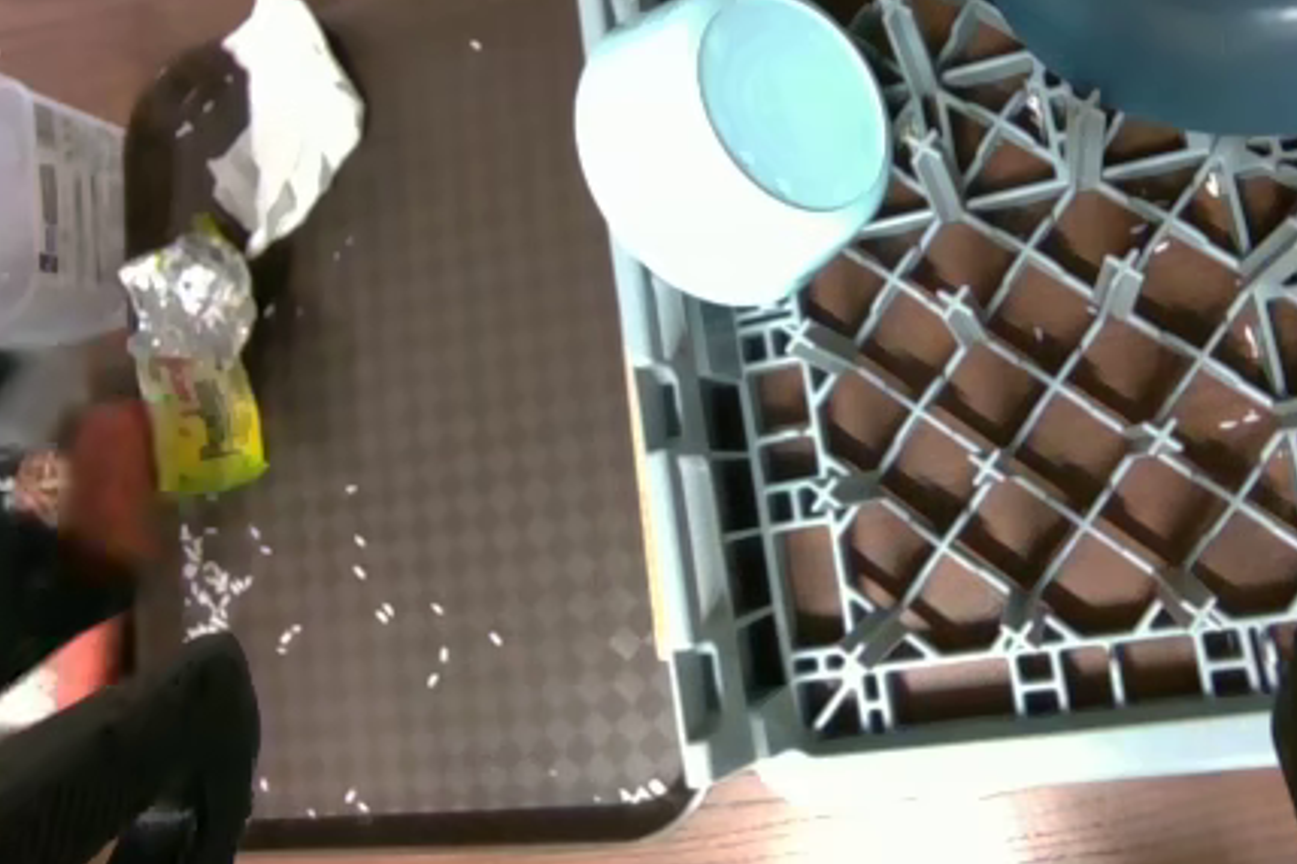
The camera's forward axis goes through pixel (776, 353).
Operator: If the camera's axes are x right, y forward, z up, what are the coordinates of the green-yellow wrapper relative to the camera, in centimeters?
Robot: (-28.9, 49.0, -1.9)
